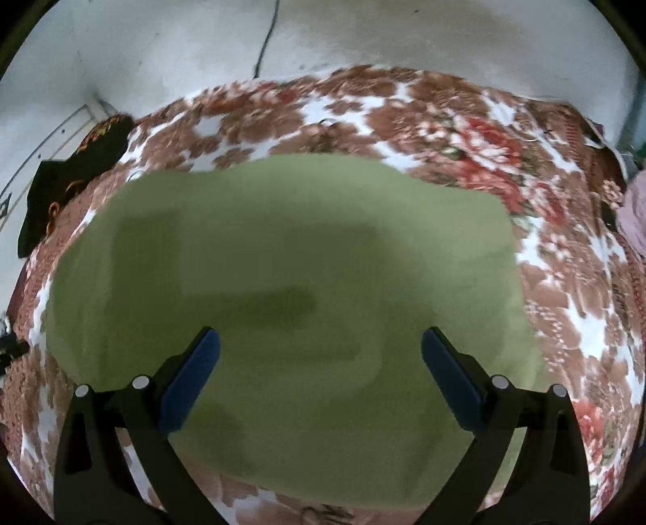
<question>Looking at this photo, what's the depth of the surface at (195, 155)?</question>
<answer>Around 0.452 m.</answer>
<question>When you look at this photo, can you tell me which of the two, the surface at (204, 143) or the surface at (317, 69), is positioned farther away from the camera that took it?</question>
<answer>I'd go with the surface at (317, 69).</answer>
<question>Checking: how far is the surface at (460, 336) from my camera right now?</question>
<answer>It's about 0.198 m away.</answer>
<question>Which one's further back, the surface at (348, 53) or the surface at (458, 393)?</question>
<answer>Looks like the surface at (348, 53).</answer>
